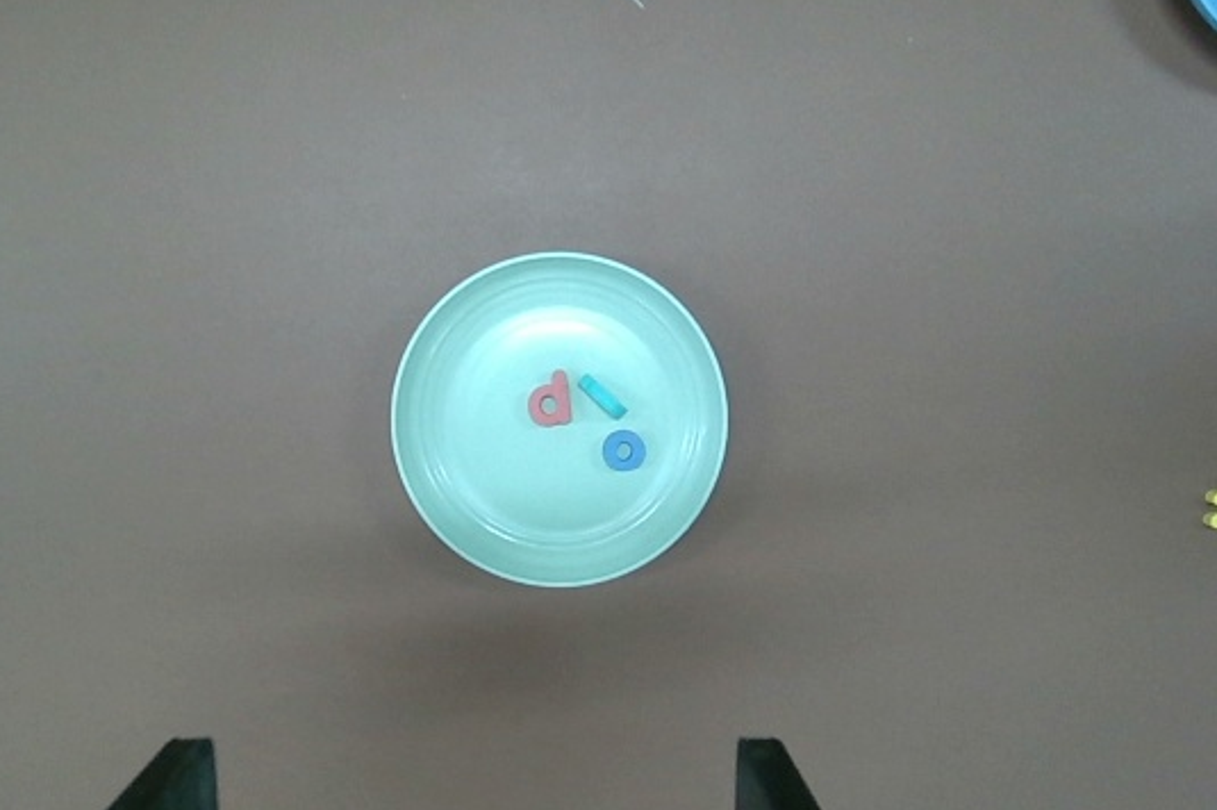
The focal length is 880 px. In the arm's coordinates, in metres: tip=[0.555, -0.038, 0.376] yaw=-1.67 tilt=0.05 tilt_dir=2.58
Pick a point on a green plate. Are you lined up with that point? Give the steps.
Green plate: pixel (556, 481)
Going straight down, the gripper lands at: (532, 443)
Gap right in the picture ≈ 0.014 m
Gap up in the picture ≈ -0.024 m
Picture right, in the arm's axes = (cos(yaw), sin(yaw)) = (cos(-1.67), sin(-1.67)) = (-0.099, -0.995)
Picture up, in the arm's axes = (-sin(yaw), cos(yaw)) = (0.995, -0.099)
Move = gap right × picture right + gap up × picture up = 0.014 × (-0.099, -0.995) + (-0.024) × (0.995, -0.099) = (-0.025, -0.012) m
Target = tip + move = (0.555, -0.038) + (-0.025, -0.012) = (0.530, -0.050) m
Distance to move = √((-0.025)² + (-0.012)²) = 0.028 m
Lined up (within 0.02 m)? 0.028 ≥ 0.02, so no
